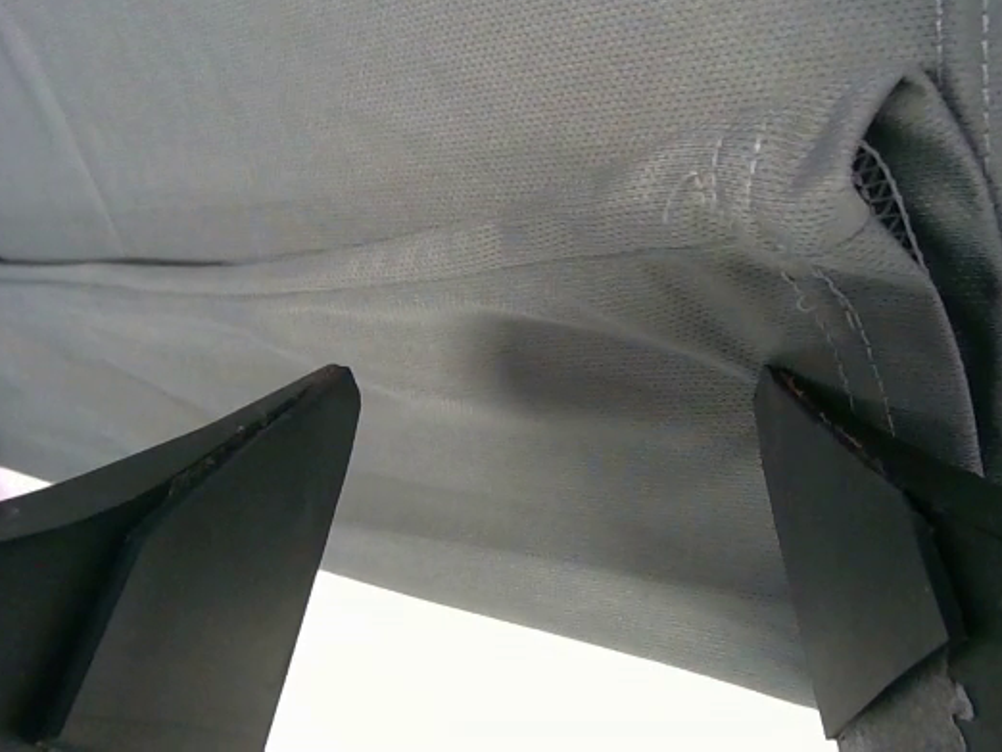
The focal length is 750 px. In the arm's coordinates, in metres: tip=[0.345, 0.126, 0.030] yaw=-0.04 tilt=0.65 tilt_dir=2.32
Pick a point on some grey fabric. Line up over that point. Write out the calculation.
Grey fabric: at (492, 123)
Going straight down, the gripper lands at: (593, 353)
Gap right in the picture ~ -0.024 m
Gap up in the picture ~ 0.046 m
Picture right, in the arm's axes = (cos(yaw), sin(yaw)) = (cos(-0.04), sin(-0.04)) = (0.999, -0.040)
Picture up, in the arm's axes = (-sin(yaw), cos(yaw)) = (0.040, 0.999)
Move = gap right * picture right + gap up * picture up = -0.024 * (0.999, -0.040) + 0.046 * (0.040, 0.999) = (-0.022, 0.047) m
Target = tip + move = (0.345, 0.126) + (-0.022, 0.047) = (0.323, 0.173) m
Length of the move = sqrt((-0.022)**2 + 0.047**2) = 0.052 m
Lined up before the move (within 0.02 m)? 0.052 >= 0.02, so no
